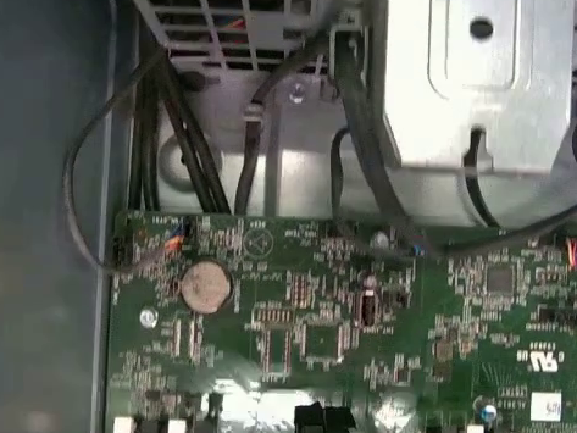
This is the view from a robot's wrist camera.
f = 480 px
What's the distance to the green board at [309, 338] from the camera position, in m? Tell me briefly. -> Depth: 0.202m.
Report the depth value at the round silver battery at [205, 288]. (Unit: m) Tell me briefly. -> It's 0.197m away.
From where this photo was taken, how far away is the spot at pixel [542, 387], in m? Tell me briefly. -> Approximately 0.201m.
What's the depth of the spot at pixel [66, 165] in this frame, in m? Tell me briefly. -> Roughly 0.164m from the viewpoint.
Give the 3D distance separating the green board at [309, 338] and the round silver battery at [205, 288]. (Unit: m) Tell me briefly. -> It comes to 0.048m.
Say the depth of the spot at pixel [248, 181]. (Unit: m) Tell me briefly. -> That's 0.219m.
